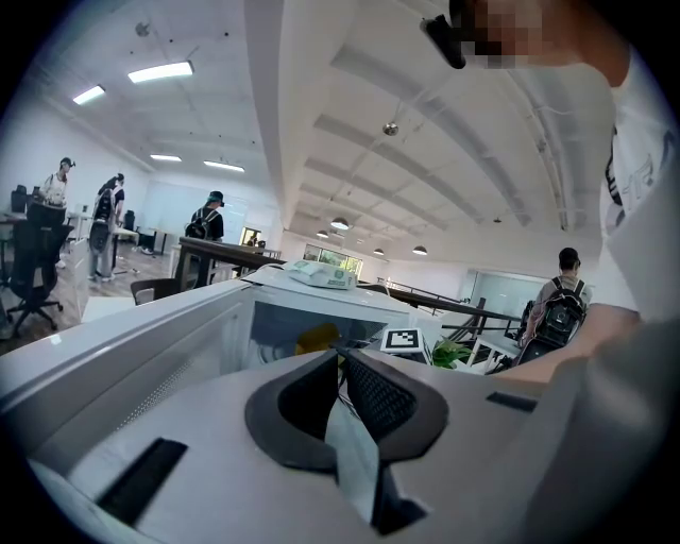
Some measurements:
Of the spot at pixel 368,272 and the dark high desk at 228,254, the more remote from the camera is the spot at pixel 368,272.
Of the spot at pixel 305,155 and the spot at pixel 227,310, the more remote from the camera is the spot at pixel 305,155.
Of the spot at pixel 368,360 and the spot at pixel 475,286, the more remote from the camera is the spot at pixel 475,286.
